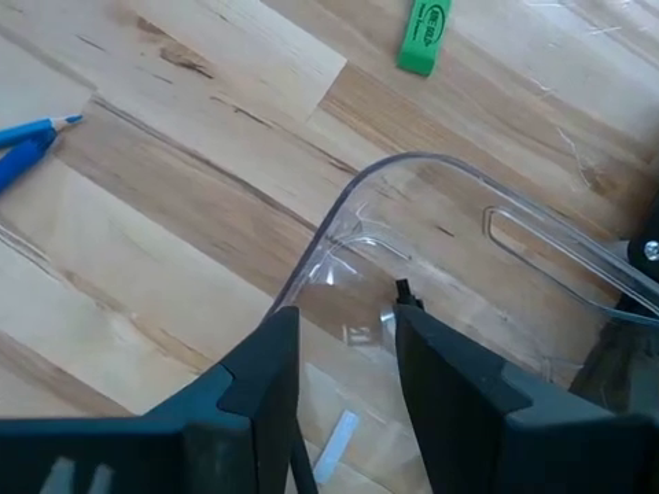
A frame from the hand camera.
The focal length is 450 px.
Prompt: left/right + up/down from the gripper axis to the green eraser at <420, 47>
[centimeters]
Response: Move the gripper 4.8 centimeters right and 7.4 centimeters up.

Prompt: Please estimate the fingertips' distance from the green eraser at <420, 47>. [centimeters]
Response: The gap is 19.2 centimeters.

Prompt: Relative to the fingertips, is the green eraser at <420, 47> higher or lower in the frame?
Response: The green eraser at <420, 47> is higher in the frame.

